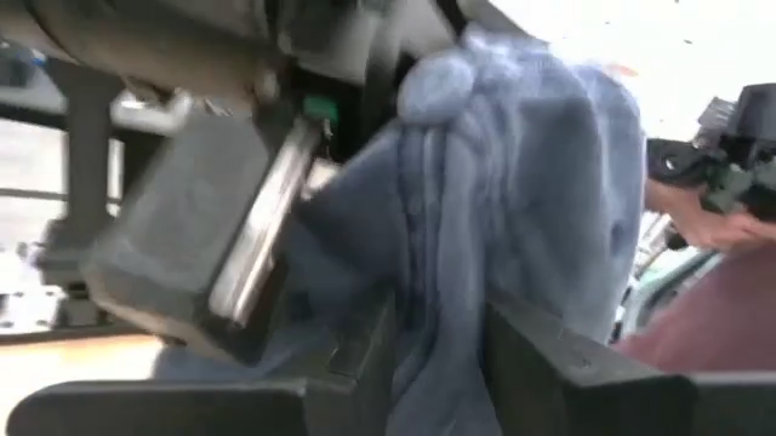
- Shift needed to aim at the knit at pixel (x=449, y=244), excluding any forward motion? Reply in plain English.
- Pointing the fingers straight at the knit at pixel (x=449, y=244) calls for a shift of 0.1 inches to the right and 0.8 inches up.
